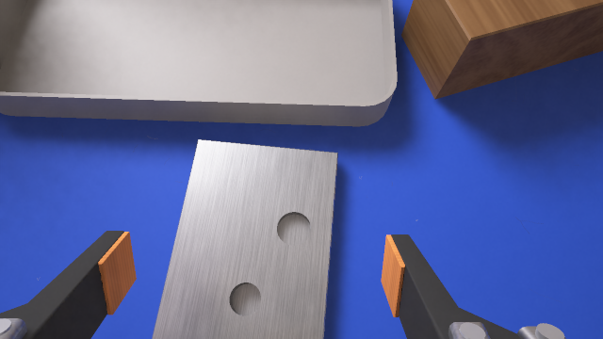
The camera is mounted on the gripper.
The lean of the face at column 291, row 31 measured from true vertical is 90 deg.
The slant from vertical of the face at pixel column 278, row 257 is 90 deg.
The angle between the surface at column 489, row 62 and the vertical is 0 deg.
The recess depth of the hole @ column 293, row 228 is 0.4 centimeters.
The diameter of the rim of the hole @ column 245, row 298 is 1.3 centimeters.
